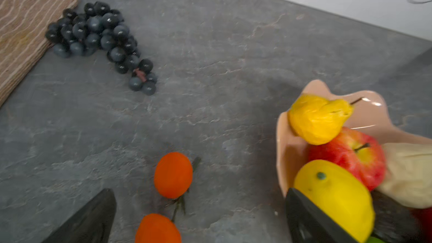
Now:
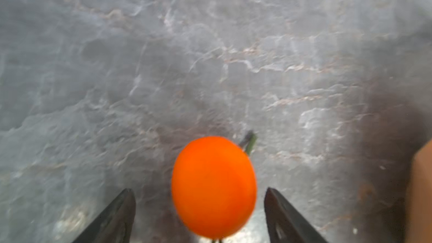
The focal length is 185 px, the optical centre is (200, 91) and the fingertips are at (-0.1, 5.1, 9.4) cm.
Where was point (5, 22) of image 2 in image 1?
[82, 119]
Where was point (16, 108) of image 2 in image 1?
[83, 152]
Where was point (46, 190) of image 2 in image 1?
[91, 190]
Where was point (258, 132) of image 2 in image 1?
[199, 154]
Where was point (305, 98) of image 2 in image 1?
[223, 134]
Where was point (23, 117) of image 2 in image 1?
[85, 156]
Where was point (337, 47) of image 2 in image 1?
[237, 108]
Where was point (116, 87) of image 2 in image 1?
[126, 139]
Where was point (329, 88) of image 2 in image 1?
[237, 128]
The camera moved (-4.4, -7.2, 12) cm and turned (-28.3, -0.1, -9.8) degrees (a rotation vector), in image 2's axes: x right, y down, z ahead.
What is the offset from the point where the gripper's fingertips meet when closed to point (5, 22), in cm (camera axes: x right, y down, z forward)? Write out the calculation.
In image 1: (82, 119)
Lens distortion: small
Without the rotation = (82, 119) rotated by (28.3, 0.1, 9.8) degrees = (78, 2)
Shift in x = 78 - 5 = 73 px
Pixels from centre = 78 - 200 = -122 px
Depth = (focal length * move right - pixels from centre * move ahead) / shift = (185 * (-4.4) - (-122) * 12) / 73 = (-814 - (-1464)) / 73 = 650 / 73 = 8.9 cm
Right of the camera ~ -9.5 cm
Down from the camera ~ -3.1 cm
Offset = (right, down, depth) - fingertips = (-9.5, -3.1, 8.9) - (-0.1, 5.1, 9.4) = (-9.4, -8.2, -0.5) cm
Between the fingers? no
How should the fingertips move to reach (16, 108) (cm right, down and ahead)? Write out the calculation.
In image 1: (83, 152)
Lens distortion: small, but non-square pixels can throw off triangulation
Depth ~ 9.1 cm
Right of the camera = (x - centre x) * depth / focal length = (16 - 200) * 9.1 / 185 = -9.1 cm
Down from the camera = (y - centre y) * depth / focal length = (108 - 91) * 9.1 / 185 = 0.8 cm
Offset = (right, down, depth) - fingertips = (-9.1, 0.8, 9.1) - (-0.1, 5.1, 9.4) = (-9.0, -4.3, -0.3) cm
Between the fingers? no
